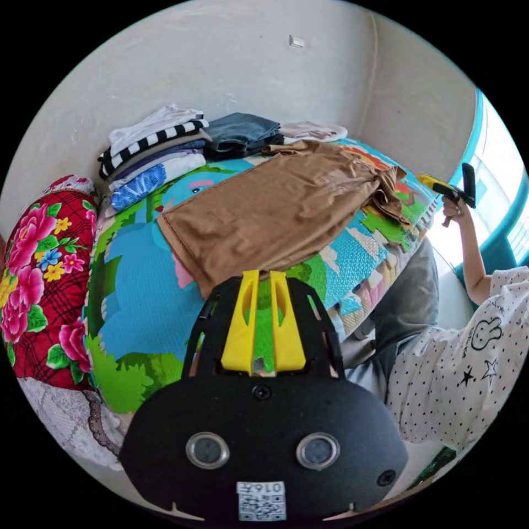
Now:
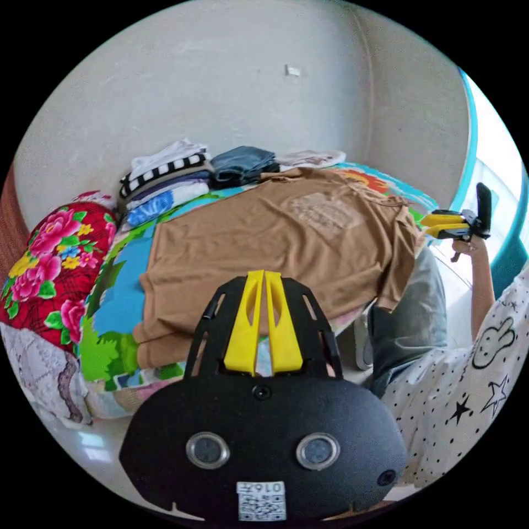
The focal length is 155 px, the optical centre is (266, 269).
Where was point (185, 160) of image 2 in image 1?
[178, 128]
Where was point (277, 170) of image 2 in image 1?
[281, 142]
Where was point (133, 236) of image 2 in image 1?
[121, 222]
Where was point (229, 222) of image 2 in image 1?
[247, 202]
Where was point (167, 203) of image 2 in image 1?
[158, 178]
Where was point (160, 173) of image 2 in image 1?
[149, 144]
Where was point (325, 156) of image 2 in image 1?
[329, 131]
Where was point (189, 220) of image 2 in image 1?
[193, 199]
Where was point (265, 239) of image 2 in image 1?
[298, 226]
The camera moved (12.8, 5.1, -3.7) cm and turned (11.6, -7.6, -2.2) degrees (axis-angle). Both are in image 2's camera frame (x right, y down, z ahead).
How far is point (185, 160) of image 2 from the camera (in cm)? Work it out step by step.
Same point in image 1: (178, 128)
Lens distortion: too large to triangulate
Depth ≈ 57.4 cm
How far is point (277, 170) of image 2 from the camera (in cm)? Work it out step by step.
Same point in image 1: (281, 142)
Lens distortion: too large to triangulate
Depth ≈ 79.3 cm
